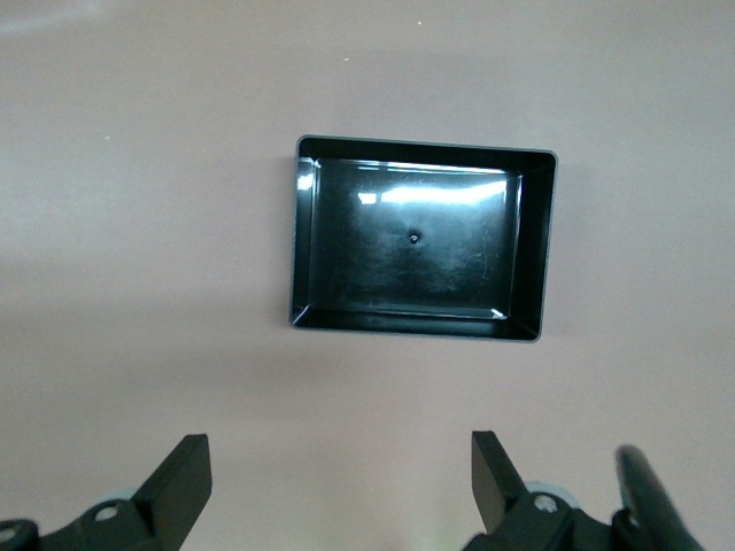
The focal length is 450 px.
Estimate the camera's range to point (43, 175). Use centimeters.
approx. 64.0 cm
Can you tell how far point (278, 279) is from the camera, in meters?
approx. 0.655 m
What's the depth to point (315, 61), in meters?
approx. 0.622 m
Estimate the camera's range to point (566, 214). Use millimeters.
approx. 641 mm
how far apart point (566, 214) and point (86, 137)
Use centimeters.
approx. 70.2 cm
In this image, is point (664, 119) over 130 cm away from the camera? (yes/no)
no
